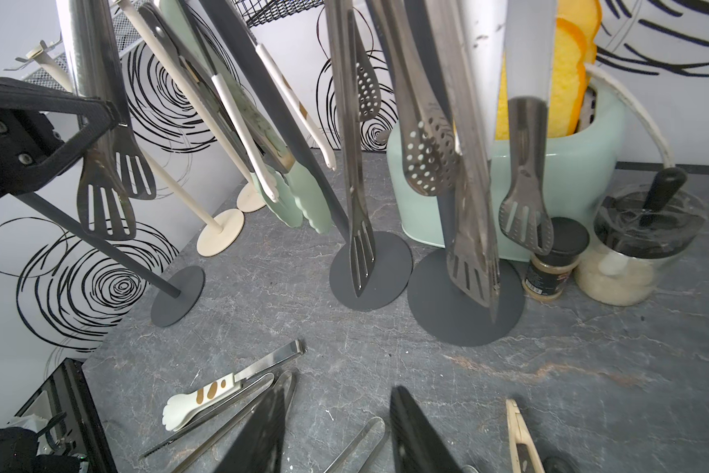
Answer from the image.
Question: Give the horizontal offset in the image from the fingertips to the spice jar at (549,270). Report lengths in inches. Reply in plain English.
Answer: Measured sideways from the fingers, the position of the spice jar at (549,270) is 8.4 in to the right.

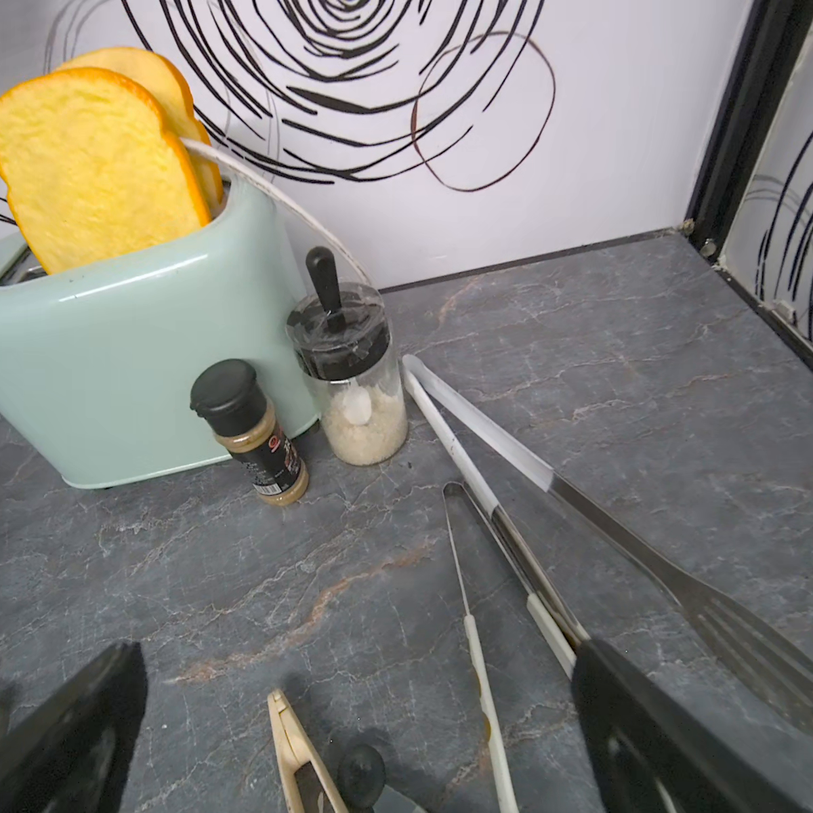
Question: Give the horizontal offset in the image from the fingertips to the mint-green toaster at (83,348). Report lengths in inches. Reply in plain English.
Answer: Measured sideways from the fingers, the position of the mint-green toaster at (83,348) is 6.5 in to the left.

